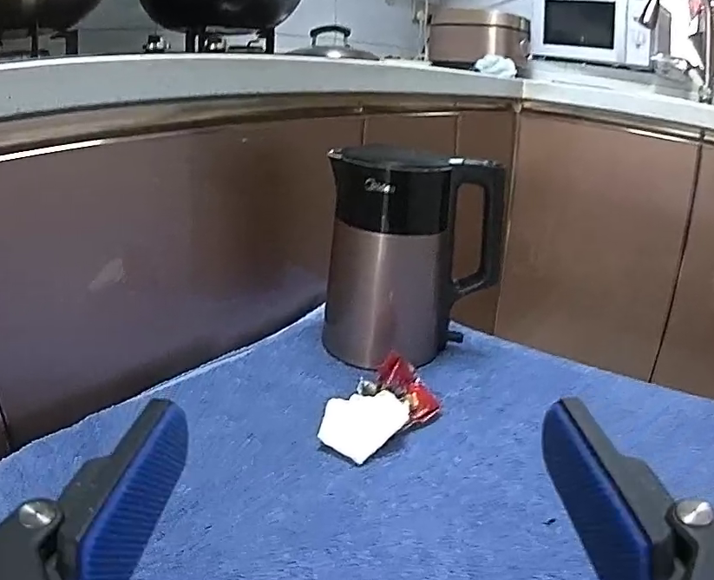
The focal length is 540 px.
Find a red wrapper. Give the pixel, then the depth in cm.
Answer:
(413, 391), 51.9 cm

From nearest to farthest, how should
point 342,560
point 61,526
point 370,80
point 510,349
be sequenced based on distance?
point 61,526
point 342,560
point 510,349
point 370,80

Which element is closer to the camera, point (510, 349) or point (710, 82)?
point (510, 349)

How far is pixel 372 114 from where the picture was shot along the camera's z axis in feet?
2.498

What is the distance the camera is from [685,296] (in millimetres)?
1042

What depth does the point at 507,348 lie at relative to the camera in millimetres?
662

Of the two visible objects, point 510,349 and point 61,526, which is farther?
point 510,349

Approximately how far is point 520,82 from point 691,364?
78.0 cm

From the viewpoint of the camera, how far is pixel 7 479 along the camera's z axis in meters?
0.369

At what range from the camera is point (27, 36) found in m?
0.561

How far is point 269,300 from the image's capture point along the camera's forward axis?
69.4 cm

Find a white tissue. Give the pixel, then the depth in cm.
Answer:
(361, 425), 46.7 cm

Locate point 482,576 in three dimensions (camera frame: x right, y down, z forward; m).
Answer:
(0.088, 0.206, 0.334)

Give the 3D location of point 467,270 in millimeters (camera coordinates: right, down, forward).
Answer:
(244, -42, 1164)

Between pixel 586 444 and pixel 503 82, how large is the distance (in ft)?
3.665

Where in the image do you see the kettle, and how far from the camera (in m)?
[396,265], 0.569 m

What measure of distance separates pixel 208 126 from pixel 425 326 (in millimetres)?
330

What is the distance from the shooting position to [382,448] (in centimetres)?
47.4

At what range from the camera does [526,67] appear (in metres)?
1.536

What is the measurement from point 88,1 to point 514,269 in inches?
43.54
